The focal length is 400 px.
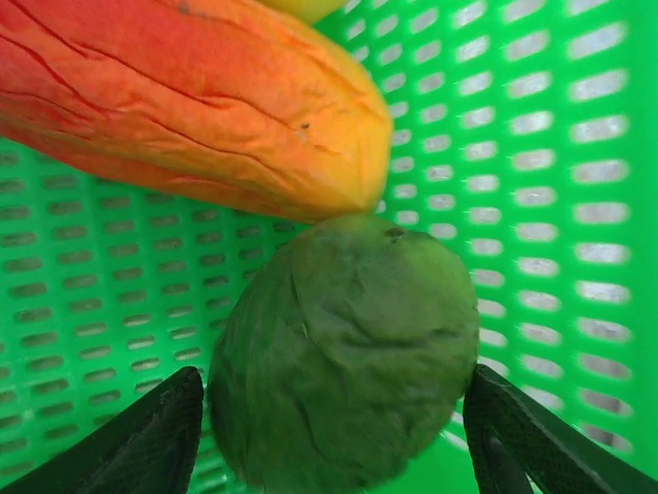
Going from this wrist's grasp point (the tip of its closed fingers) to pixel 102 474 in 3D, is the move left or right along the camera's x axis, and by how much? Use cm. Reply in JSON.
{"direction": "left", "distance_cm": 3.3}

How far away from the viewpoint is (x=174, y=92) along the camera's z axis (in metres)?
0.073

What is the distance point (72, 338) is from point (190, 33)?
84 millimetres

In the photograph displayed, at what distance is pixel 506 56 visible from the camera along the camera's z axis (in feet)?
0.267

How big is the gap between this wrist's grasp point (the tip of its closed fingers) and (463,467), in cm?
4.7

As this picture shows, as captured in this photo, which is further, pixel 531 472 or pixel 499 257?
pixel 499 257

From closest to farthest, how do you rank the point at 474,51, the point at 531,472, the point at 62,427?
the point at 531,472 → the point at 474,51 → the point at 62,427

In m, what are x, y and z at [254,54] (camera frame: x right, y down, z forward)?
(-0.014, -0.038, 0.078)

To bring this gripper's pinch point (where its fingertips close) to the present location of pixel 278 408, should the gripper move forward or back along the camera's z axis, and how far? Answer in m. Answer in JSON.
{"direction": "back", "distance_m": 0.017}

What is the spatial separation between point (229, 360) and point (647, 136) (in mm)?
88

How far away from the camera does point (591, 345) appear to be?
80mm

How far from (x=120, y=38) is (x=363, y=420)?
8.1 cm

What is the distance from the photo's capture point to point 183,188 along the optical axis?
0.096 meters

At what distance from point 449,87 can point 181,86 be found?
59 millimetres

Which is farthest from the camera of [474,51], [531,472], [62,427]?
[62,427]

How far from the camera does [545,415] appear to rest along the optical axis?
0.223 feet

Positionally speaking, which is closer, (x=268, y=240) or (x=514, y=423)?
(x=514, y=423)

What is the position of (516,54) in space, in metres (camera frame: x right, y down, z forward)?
(0.038, -0.039, 0.080)

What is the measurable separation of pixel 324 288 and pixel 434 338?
2.3cm

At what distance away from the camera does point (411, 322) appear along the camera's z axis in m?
0.075

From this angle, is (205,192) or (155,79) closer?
(155,79)

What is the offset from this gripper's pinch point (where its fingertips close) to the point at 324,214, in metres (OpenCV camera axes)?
(-0.002, -0.041, 0.000)

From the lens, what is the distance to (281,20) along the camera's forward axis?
0.267 feet

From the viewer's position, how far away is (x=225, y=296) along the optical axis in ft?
0.399

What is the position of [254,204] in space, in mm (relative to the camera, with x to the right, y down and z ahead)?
(-18, -11, 100)

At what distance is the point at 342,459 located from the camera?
7.6cm

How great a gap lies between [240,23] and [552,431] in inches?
3.54
